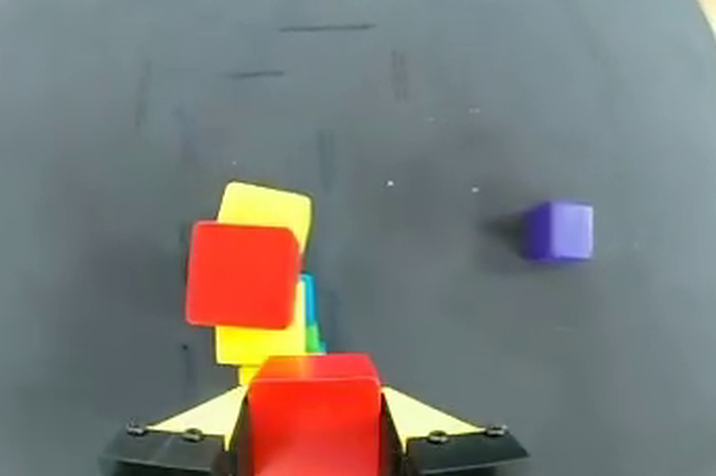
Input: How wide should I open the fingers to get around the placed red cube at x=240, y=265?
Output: 32 mm
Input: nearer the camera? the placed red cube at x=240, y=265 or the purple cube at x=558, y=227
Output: The placed red cube
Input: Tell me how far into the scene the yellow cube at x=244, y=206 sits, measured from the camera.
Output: 159 mm
